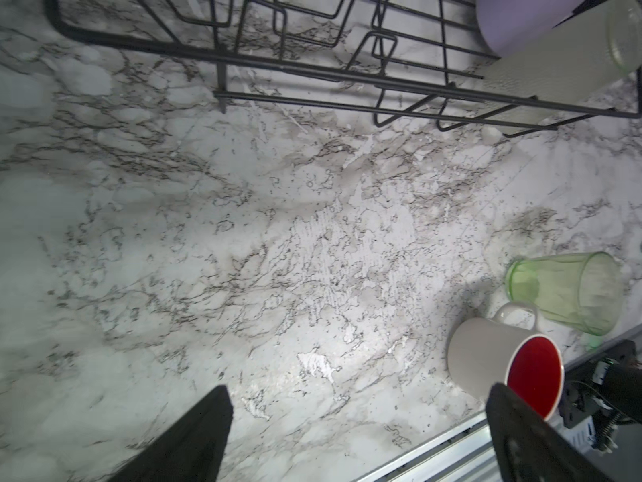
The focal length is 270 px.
Looking through the camera, the spot at (555, 235) is about three hundred forty-eight millimetres away.
The direct distance between the spot at (559, 176) and the spot at (497, 378) works out to three hundred five millimetres.
In terms of distance to the camera, between the spot at (481, 286) and the spot at (633, 207) the larger belongs to the spot at (633, 207).
From the camera's viewpoint, the farther of the spot at (559, 176) and the spot at (497, 378) is the spot at (559, 176).
Looking through the camera, the spot at (190, 155) is about two hundred thirty-four millimetres away.
